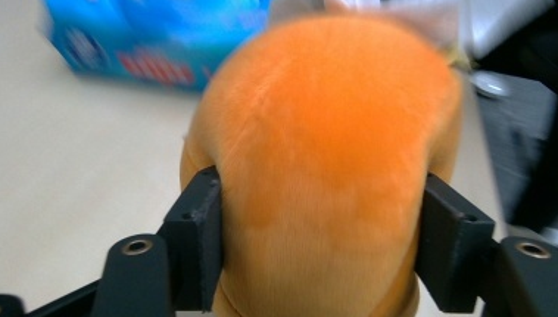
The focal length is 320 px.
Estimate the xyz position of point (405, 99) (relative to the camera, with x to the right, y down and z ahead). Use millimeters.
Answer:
(34, -16, 85)

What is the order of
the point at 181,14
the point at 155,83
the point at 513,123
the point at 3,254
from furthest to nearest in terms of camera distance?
the point at 513,123
the point at 155,83
the point at 181,14
the point at 3,254

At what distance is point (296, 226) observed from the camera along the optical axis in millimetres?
76

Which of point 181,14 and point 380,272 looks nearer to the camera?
point 380,272

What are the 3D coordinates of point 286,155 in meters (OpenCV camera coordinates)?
(0.002, -0.001, 0.081)

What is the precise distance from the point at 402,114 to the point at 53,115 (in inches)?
10.68

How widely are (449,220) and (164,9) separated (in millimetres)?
255

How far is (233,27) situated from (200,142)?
0.17m

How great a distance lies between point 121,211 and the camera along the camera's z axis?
0.646 feet

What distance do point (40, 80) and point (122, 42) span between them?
0.10 meters

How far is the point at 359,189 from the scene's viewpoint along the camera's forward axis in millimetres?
75

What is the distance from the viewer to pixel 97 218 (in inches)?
7.60

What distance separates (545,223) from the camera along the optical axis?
1.307 feet

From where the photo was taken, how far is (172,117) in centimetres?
25.9

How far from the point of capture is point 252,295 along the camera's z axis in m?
0.08

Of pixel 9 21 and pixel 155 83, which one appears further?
pixel 9 21

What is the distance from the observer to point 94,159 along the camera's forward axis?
0.22 m
